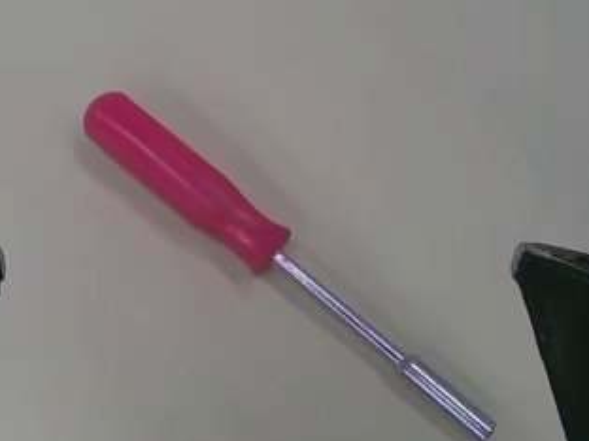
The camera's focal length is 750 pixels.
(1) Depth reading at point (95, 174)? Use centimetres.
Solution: 26.7
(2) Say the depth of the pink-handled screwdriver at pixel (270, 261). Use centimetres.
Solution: 25.0
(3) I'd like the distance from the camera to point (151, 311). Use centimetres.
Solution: 25.2
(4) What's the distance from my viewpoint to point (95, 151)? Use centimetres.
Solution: 26.9
